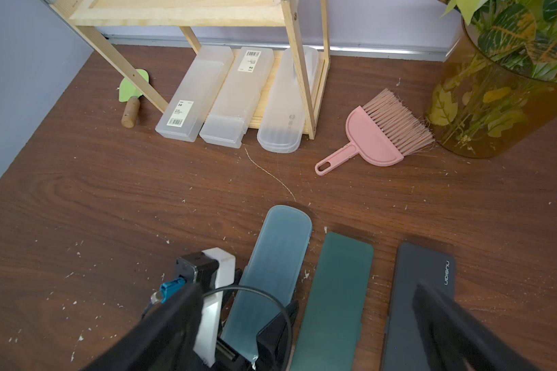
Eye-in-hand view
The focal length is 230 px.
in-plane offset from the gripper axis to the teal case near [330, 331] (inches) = right 1; down 8
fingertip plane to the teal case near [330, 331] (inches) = 4
